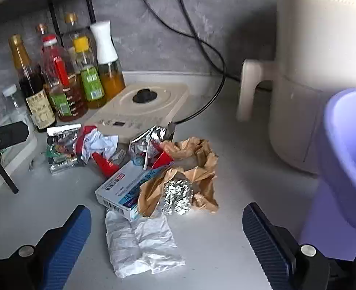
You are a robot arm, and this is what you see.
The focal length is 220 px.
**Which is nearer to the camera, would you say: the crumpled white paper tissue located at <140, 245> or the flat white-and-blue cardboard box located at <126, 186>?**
the crumpled white paper tissue

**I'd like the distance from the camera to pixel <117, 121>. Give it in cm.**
roughly 42.5 cm

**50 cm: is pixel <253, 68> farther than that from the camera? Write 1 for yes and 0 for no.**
0

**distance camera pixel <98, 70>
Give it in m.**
roughly 0.513 m

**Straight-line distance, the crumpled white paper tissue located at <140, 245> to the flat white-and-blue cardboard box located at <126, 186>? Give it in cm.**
roughly 8.2 cm

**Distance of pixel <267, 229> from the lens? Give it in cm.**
roughly 8.6 cm

